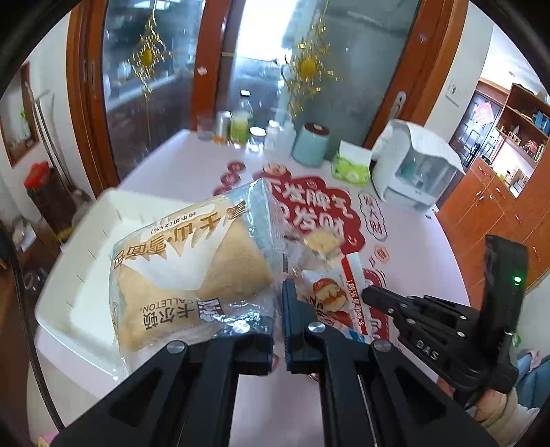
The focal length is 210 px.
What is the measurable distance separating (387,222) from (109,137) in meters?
1.345

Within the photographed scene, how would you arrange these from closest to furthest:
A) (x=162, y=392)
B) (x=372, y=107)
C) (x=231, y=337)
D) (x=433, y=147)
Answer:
(x=162, y=392) → (x=231, y=337) → (x=433, y=147) → (x=372, y=107)

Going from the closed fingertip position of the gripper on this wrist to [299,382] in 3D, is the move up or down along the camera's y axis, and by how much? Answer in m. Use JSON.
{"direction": "down", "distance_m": 0.211}

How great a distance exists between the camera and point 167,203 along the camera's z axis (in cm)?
36.3

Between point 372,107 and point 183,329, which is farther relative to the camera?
point 372,107

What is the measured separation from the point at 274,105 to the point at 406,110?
0.496 metres

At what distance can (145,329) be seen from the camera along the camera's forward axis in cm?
9.3

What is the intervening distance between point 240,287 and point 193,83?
792 mm

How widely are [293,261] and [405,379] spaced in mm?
318

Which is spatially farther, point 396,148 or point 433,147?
point 396,148

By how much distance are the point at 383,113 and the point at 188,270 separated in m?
0.809

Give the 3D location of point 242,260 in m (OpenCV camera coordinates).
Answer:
(-0.016, 0.014, 0.108)

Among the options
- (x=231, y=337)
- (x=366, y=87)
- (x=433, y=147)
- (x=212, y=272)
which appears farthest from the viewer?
(x=366, y=87)

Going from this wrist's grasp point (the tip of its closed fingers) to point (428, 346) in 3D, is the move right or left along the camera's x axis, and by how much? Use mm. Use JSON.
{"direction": "right", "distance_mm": 106}

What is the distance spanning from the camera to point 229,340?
7.3cm

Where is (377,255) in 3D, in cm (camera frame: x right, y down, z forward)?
(27.3, 5.8, 50.5)

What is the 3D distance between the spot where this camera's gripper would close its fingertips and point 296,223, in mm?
390

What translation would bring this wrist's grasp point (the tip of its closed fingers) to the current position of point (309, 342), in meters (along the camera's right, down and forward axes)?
(0.015, 0.009, -0.054)

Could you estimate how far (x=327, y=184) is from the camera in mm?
655

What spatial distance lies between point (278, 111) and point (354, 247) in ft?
1.764

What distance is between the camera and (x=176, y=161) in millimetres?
580

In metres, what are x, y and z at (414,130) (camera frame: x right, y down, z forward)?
(0.421, -0.307, 0.474)

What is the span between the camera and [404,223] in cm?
62.8

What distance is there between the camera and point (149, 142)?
2.705 ft

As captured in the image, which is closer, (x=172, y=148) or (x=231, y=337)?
(x=231, y=337)

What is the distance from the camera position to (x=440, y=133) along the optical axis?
57.3 cm

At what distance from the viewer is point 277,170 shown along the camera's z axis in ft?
2.120
